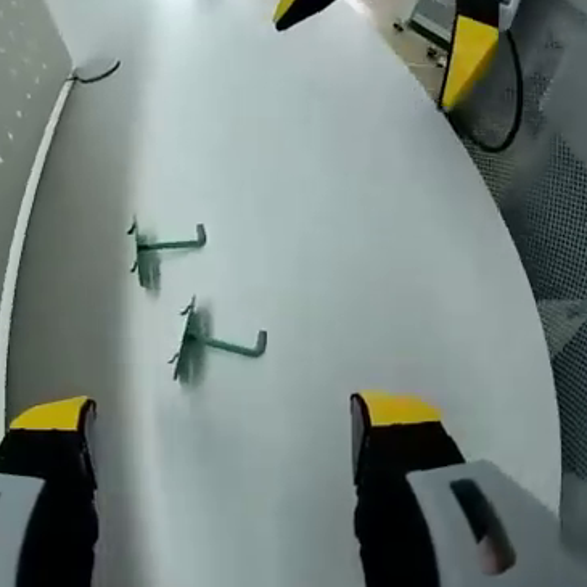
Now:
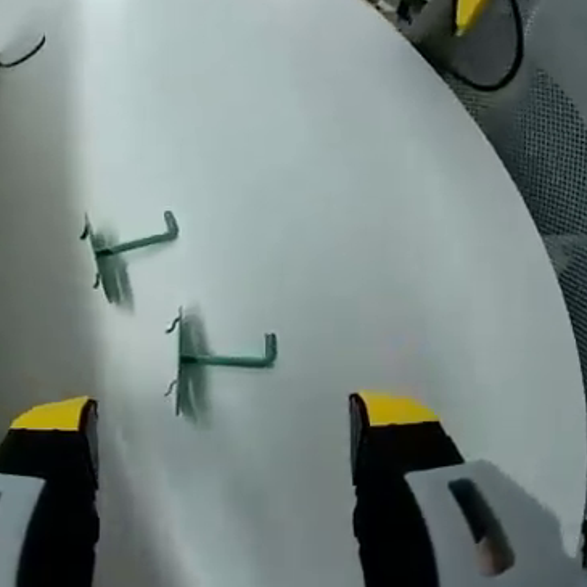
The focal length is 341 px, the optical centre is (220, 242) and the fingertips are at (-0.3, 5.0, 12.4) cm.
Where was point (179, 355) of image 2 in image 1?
[184, 333]
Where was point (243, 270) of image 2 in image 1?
[252, 279]
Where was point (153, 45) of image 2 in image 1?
[213, 83]
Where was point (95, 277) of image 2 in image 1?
[133, 264]
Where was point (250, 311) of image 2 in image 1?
[251, 311]
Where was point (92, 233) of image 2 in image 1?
[137, 231]
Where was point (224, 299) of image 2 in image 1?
[232, 298]
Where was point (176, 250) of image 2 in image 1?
[202, 255]
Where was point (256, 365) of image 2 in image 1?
[247, 354]
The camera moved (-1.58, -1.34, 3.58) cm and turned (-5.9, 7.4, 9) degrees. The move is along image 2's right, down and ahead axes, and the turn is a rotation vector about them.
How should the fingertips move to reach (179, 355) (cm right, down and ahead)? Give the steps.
In image 1: (184, 333)
Lens distortion: small
Without the rotation = (184, 333) rotated by (5.9, -7.4, -9) degrees = (152, 306)
Disparity in y = 306 − 355 = -49 px
Pixels from centre = 306 − 242 = 64 px
Depth = (focal length × move down − pixels from centre × move ahead) / disparity = (341 × (-1.34) − 64 × 3.58) / (-49) = (-456.94 − 229.12) / (-49) = -686.06 / (-49) = 14.0 cm
Right of the camera ≈ -1.8 cm
Down from the camera ≈ 4.9 cm
From the fingertips = (right, down, depth) − fingertips = (-1.8, 4.9, 14.0) − (-0.3, 5.0, 12.4) = (-1.5, -0.1, 1.6) cm
Between the fingers? no
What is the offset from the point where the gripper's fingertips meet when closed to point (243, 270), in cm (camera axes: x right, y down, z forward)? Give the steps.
In image 1: (252, 279)
Lens distortion: small
Without the rotation = (252, 279) rotated by (5.9, -7.4, -9) degrees = (211, 242)
Disparity in x = 211 − 243 = -32 px
Pixels from centre = 211 − 220 = -9 px
Depth = (focal length × move right − pixels from centre × move ahead) / disparity = (341 × (-1.58) − (-9) × 3.58) / (-32) = (-538.78 − (-32.22)) / (-32) = -506.56 / (-32) = 15.8 cm
Right of the camera = (x − centre x) × depth / focal length = (243 − 220) × 15.8 / 341 = 1.1 cm
Down from the camera = (y − centre y) × depth / focal length = (270 − 242) × 15.8 / 341 = 1.3 cm
From the fingertips = (right, down, depth) − fingertips = (1.1, 1.3, 15.8) − (-0.3, 5.0, 12.4) = (1.4, -3.7, 3.4) cm
Between the fingers? no
